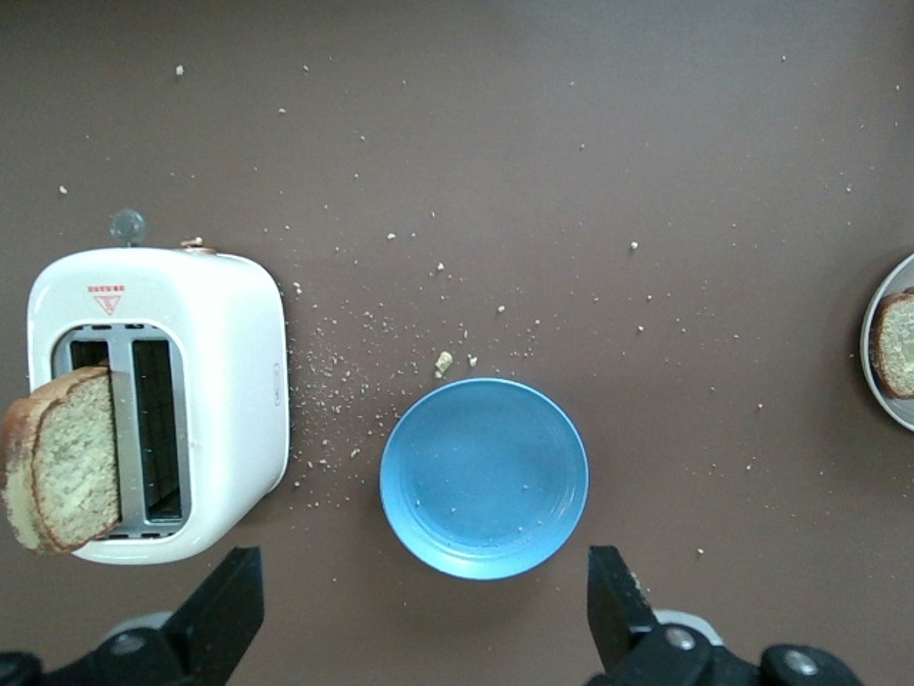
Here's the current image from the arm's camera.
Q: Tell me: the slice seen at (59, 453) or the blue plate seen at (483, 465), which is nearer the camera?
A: The slice.
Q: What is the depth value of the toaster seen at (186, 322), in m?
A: 0.37 metres.
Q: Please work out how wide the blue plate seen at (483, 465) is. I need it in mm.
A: 196 millimetres.
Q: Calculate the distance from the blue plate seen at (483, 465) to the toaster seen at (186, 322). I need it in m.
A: 0.30 metres.
